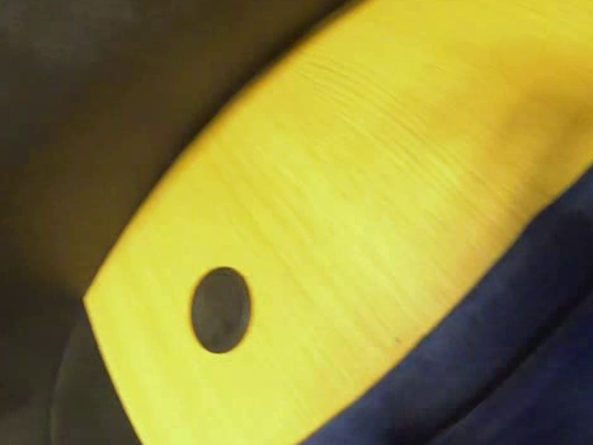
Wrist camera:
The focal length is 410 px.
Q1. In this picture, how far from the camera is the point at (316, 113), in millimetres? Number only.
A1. 232

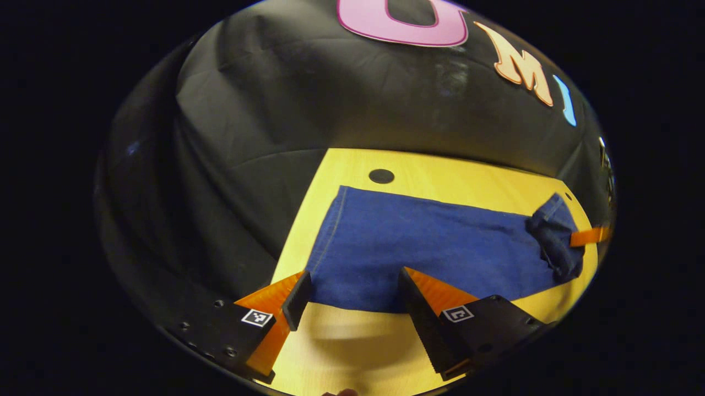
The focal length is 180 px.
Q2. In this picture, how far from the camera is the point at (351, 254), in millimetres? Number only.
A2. 202

